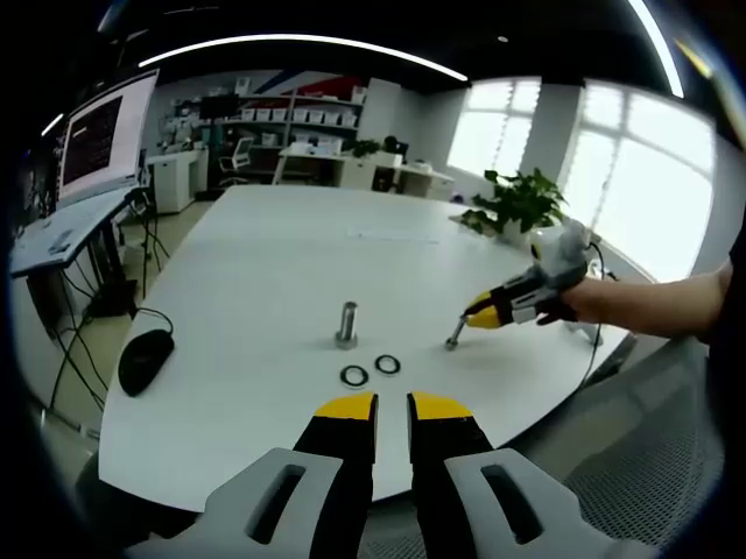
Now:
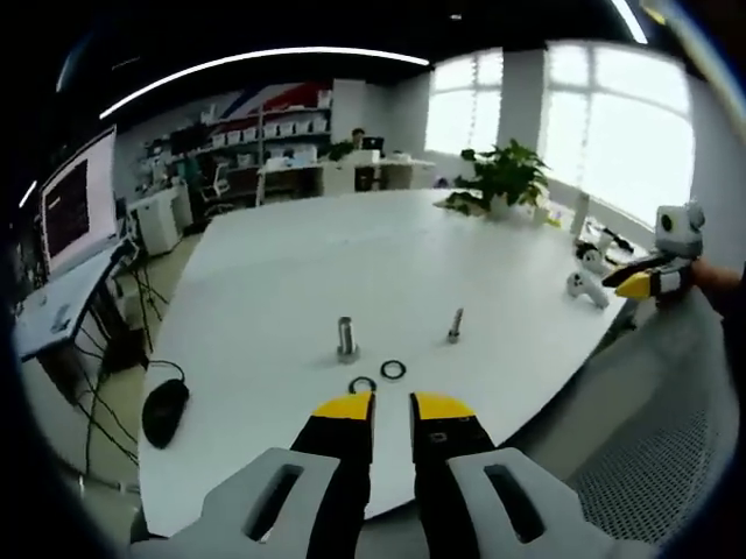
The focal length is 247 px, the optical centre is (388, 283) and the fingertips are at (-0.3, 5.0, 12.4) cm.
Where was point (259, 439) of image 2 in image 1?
[242, 407]
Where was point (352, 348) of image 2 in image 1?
[351, 336]
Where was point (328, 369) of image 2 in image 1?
[323, 352]
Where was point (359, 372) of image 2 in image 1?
[353, 360]
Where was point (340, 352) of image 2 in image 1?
[339, 337]
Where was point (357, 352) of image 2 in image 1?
[355, 340]
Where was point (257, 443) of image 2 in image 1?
[237, 411]
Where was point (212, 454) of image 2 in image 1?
[187, 413]
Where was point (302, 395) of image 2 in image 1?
[292, 375]
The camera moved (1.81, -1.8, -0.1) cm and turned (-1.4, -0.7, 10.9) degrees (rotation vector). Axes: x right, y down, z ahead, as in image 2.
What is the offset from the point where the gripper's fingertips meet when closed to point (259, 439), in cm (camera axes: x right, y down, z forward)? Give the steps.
Same point in image 1: (242, 407)
Lens distortion: too large to triangulate
Depth ≈ 21.5 cm
Right of the camera ≈ -15.0 cm
Down from the camera ≈ 18.1 cm
Offset = (right, down, depth) − fingertips = (-15.0, 18.1, 21.5) − (-0.3, 5.0, 12.4) = (-14.7, 13.1, 9.1) cm
Would closing now pinch that exact spot? no
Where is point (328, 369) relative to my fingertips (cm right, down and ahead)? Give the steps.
Same point in image 1: (323, 352)
Lens distortion: too large to triangulate
Depth ≈ 31.5 cm
Right of the camera ≈ -8.2 cm
Down from the camera ≈ 11.7 cm
Offset = (right, down, depth) − fingertips = (-8.2, 11.7, 31.5) − (-0.3, 5.0, 12.4) = (-7.9, 6.7, 19.1) cm
Would closing now pinch that exact spot? no
